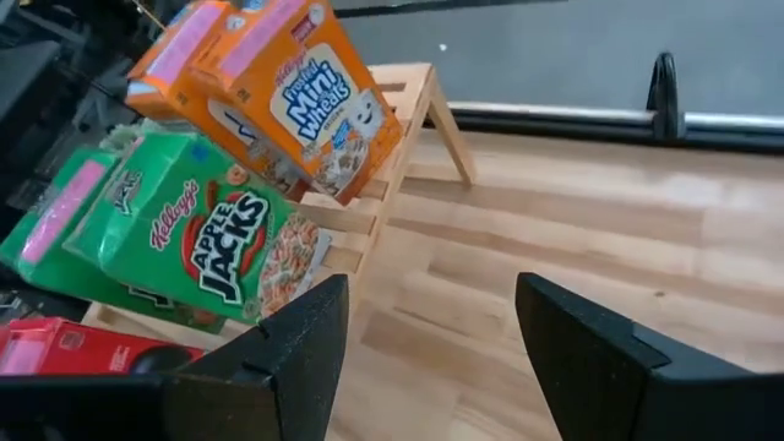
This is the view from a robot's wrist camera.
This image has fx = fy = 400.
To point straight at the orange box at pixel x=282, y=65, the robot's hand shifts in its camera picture up.
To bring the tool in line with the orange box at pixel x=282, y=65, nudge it left.
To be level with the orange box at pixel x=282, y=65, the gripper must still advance 12 cm.
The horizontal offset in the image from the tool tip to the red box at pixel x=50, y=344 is 15 cm to the left.
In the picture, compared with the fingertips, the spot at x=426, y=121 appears higher.
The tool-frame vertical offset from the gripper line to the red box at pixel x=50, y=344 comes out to 4 cm down.
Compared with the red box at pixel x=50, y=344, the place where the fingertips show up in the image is higher.
